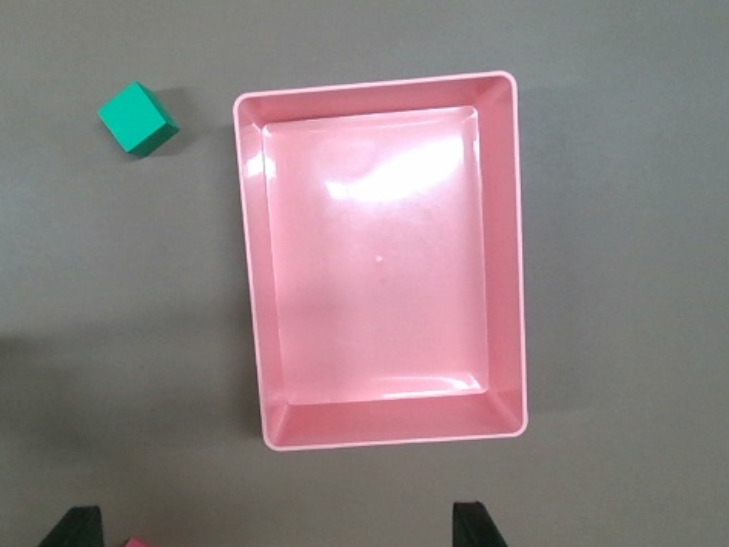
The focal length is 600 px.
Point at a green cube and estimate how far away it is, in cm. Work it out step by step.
Location: (137, 120)
Opposite edges: (118, 94), (156, 145)
Size in pixels = √((156 − 118)² + (145 − 94)²) = 64 px
Physical size ≈ 5.8 cm
Distance = focal length × physical size / size in pixels = 600 × 5.8 / 64 = 54.4 cm
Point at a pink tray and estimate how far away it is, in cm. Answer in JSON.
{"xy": [345, 264], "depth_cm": 62.1}
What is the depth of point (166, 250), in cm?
62.8
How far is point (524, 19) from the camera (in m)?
0.577
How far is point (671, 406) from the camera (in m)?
0.625
